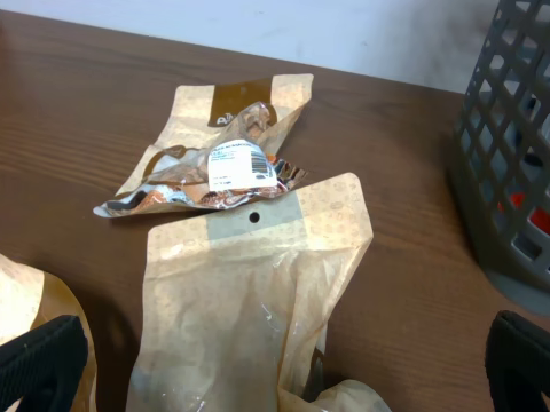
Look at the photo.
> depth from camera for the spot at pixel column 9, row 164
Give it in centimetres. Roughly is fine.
About 31 cm
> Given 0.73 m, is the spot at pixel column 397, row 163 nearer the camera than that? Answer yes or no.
Yes
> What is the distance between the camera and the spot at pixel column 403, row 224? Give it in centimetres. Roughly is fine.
About 32 cm
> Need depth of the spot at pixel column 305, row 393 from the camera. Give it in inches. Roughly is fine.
About 7 in
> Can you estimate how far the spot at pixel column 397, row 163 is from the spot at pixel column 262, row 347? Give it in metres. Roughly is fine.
About 0.28 m
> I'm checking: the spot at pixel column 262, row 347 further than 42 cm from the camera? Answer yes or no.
No
